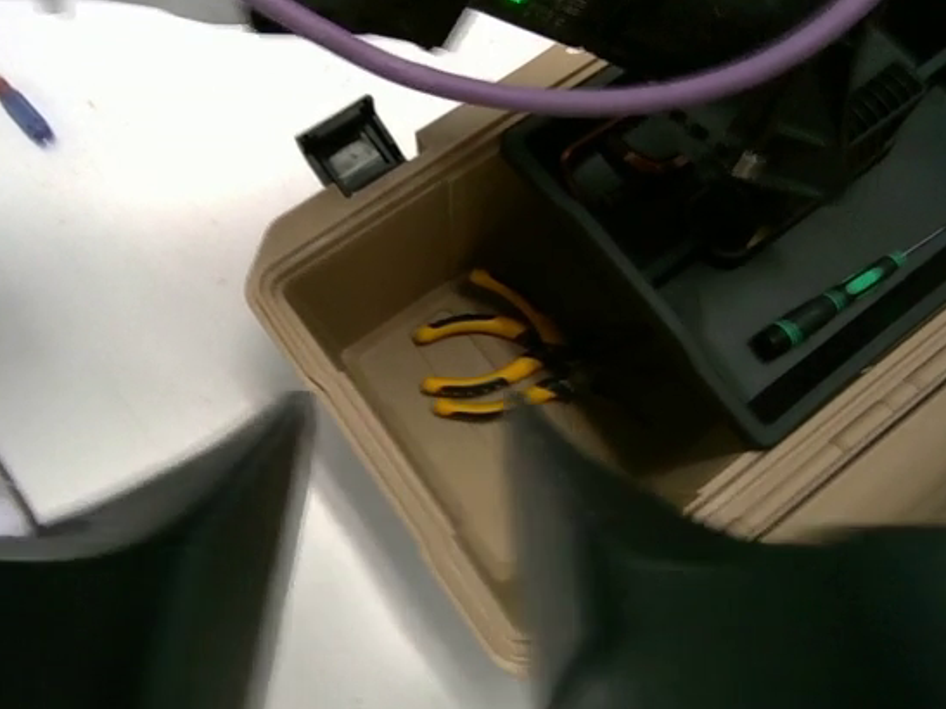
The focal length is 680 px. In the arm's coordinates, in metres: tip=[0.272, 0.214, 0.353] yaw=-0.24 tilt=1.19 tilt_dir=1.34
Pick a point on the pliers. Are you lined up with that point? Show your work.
Pliers: at (455, 395)
Where the gripper would land if it went straight down: (437, 500)
Gap right in the image ≈ 0.012 m
Gap up in the image ≈ 0.072 m
Image right, in the arm's axes = (cos(yaw), sin(yaw)) = (cos(-0.24), sin(-0.24)) = (0.971, -0.238)
Image up, in the arm's axes = (-sin(yaw), cos(yaw)) = (0.238, 0.971)
Move = gap right · image right + gap up · image up = 0.012 · (0.971, -0.238) + 0.072 · (0.238, 0.971) = (0.029, 0.067) m
Target = tip + move = (0.272, 0.214) + (0.029, 0.067) = (0.301, 0.281) m
Length of the move = √(0.029² + 0.067²) = 0.073 m
Lined up (within 0.02 m)? 0.073 ≥ 0.02, so no
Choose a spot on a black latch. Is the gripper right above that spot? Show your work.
Black latch: at (351, 149)
Where the gripper would land if it went straight down: (437, 500)
Gap right in the image ≈ -0.048 m
Gap up in the image ≈ 0.192 m
Image right, in the arm's axes = (cos(yaw), sin(yaw)) = (cos(-0.24), sin(-0.24)) = (0.971, -0.238)
Image up, in the arm's axes = (-sin(yaw), cos(yaw)) = (0.238, 0.971)
Move = gap right · image right + gap up · image up = -0.048 · (0.971, -0.238) + 0.192 · (0.238, 0.971) = (-0.001, 0.198) m
Target = tip + move = (0.272, 0.214) + (-0.001, 0.198) = (0.271, 0.412) m
Length of the move = √((-0.001)² + 0.198²) = 0.198 m
Lined up (within 0.02 m)? 0.198 ≥ 0.02, so no
